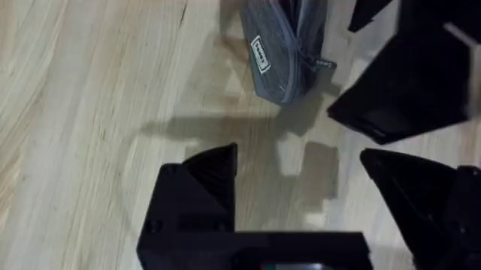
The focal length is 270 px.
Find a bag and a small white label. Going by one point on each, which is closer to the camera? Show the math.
Bag: at (282, 22), depth ≈ 25.5 cm
Small white label: at (258, 48), depth ≈ 30.6 cm
Comparison: 25.5 < 30.6
Closer: bag
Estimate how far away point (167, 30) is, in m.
0.34
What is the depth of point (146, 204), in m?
0.33
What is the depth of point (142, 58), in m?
0.34
